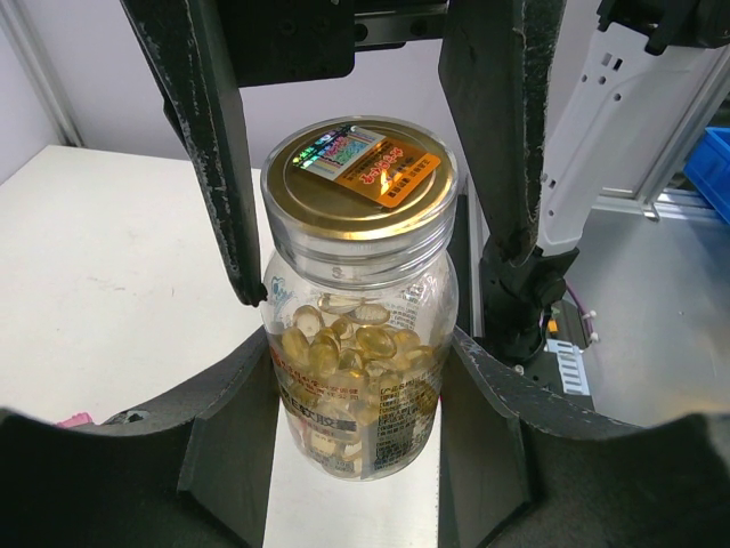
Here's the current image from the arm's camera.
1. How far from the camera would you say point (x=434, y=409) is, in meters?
The camera is 0.133 meters from point (x=434, y=409).
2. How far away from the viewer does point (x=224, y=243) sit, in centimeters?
Approximately 9.7 centimeters.
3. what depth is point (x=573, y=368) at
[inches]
20.4 inches.
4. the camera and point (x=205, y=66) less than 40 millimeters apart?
no
